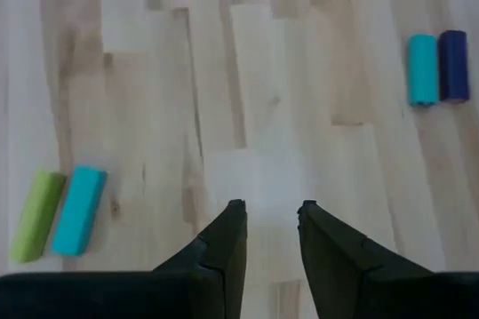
- the cyan block seen at (x=77, y=211) len: 3 inches.
- camera-to-yellow-green block seen at (x=37, y=214) distance: 9 inches.
